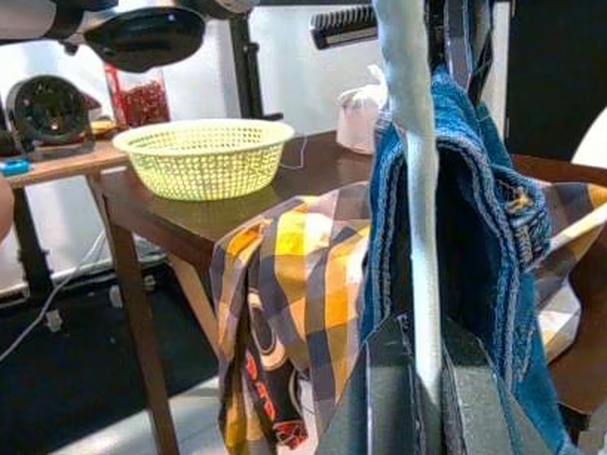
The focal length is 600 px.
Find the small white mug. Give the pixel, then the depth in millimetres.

I can't tell, because I don't see any small white mug.

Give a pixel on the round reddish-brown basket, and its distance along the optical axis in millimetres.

The camera can't see the round reddish-brown basket from here.

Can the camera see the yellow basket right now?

yes

